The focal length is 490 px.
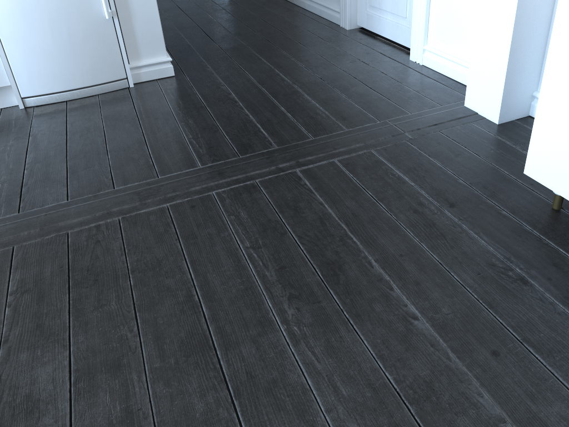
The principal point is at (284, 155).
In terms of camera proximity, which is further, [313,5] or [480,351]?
[313,5]

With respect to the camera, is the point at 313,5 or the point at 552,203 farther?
the point at 313,5

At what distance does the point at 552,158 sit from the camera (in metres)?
1.49

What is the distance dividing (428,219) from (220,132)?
3.54 ft

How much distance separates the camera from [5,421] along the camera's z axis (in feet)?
3.63

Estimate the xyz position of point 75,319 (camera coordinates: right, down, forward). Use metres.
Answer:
(-0.58, 0.46, 1.36)

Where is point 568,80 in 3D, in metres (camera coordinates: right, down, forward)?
(0.79, -0.21, 1.37)

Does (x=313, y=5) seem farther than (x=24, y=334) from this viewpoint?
Yes

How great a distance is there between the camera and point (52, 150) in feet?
7.41

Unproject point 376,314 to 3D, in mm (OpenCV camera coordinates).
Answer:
(243, 423, 1295)

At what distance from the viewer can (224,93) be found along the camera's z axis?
8.92ft

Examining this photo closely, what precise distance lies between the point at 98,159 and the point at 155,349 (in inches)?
44.7

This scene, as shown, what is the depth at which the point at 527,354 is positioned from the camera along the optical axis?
1160 mm

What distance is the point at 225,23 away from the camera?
13.3 ft

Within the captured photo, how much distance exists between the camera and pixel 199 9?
459 centimetres

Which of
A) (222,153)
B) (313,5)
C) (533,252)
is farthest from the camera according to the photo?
(313,5)

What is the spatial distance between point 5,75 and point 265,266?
1998 mm

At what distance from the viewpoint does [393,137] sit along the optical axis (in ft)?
7.01

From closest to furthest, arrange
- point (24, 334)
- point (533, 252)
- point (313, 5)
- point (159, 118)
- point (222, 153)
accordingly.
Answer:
point (24, 334), point (533, 252), point (222, 153), point (159, 118), point (313, 5)

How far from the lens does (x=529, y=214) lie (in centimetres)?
161

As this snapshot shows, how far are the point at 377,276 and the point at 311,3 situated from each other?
3196 mm

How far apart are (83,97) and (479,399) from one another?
2.51 meters

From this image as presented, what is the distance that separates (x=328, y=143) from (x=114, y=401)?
1.31m
